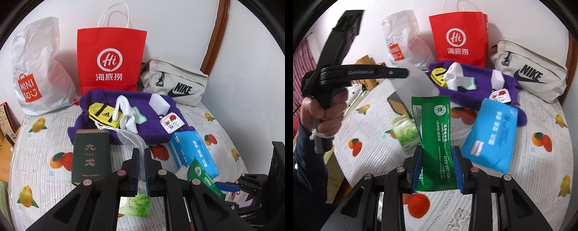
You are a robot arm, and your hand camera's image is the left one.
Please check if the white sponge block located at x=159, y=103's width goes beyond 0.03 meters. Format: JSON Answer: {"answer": true}
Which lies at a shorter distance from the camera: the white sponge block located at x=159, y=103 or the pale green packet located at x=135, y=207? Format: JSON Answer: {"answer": "pale green packet"}
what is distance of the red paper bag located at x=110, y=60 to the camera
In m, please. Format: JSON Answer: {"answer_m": 0.311}
